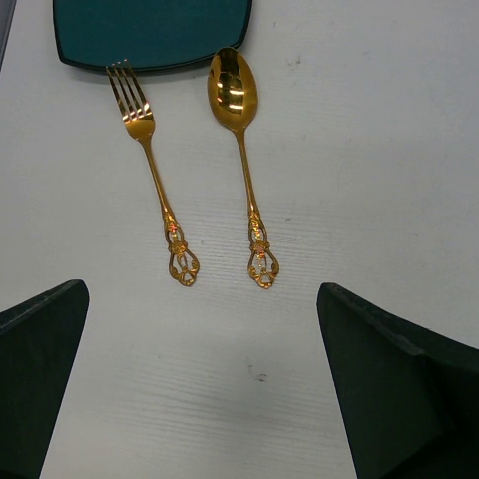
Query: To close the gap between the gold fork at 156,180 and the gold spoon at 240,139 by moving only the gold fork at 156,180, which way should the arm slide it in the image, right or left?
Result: Right.
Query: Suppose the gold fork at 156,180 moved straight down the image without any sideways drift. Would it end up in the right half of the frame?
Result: No.
